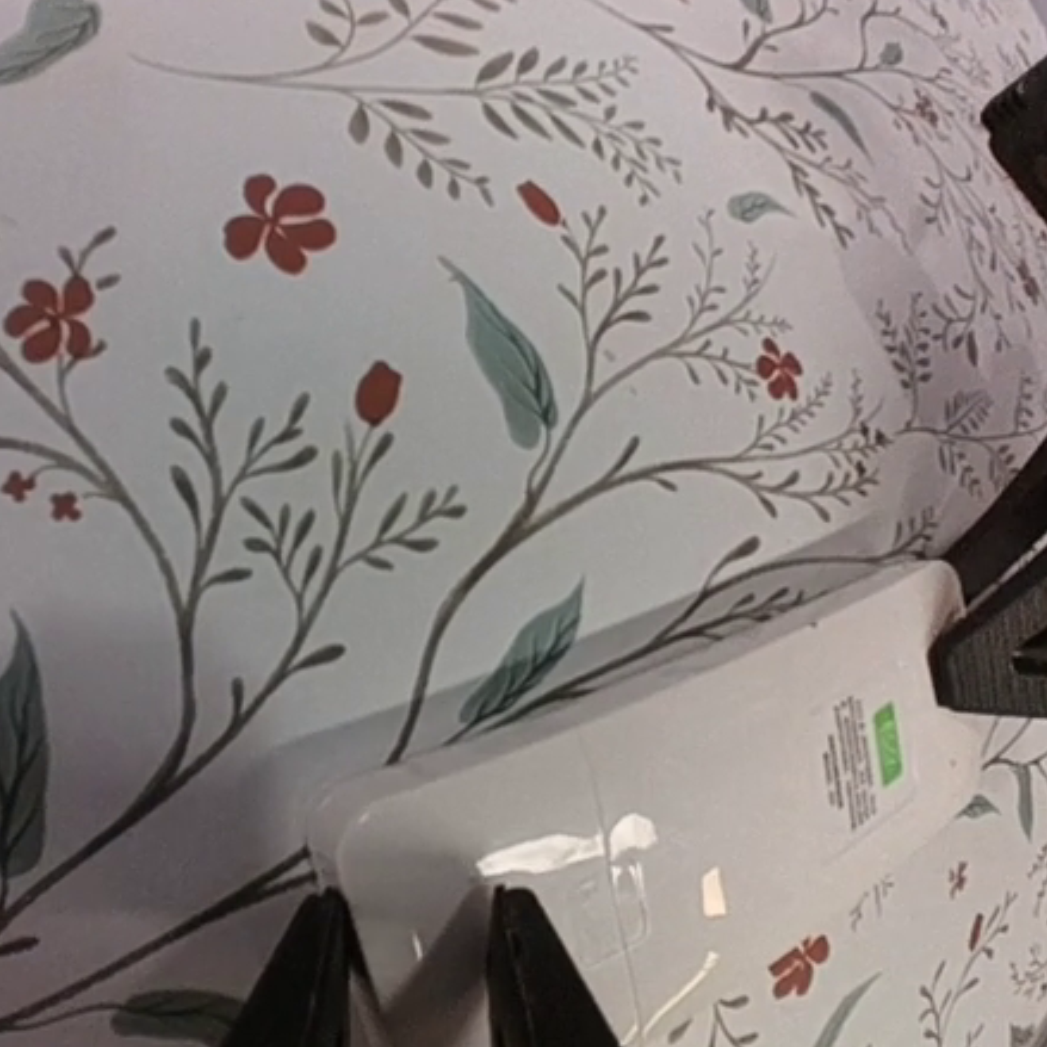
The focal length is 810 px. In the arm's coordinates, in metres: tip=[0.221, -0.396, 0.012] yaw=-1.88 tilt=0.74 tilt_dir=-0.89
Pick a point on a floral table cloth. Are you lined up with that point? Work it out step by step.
Floral table cloth: at (227, 378)
Where the gripper would land if it went straight down: (422, 931)
Gap right in the image ~ -0.023 m
Gap up in the image ~ 0.071 m
Image right, in the arm's axes = (cos(yaw), sin(yaw)) = (cos(-1.88), sin(-1.88)) = (-0.304, -0.953)
Image up, in the arm's axes = (-sin(yaw), cos(yaw)) = (0.953, -0.304)
Move = gap right * image right + gap up * image up = -0.023 * (-0.304, -0.953) + 0.071 * (0.953, -0.304) = (0.075, 0.000) m
Goal = tip + move = (0.221, -0.396) + (0.075, 0.000) = (0.296, -0.396) m
Length of the move = sqrt(0.075**2 + 0.000**2) = 0.075 m
Lined up (within 0.02 m)? 0.075 >= 0.02, so no
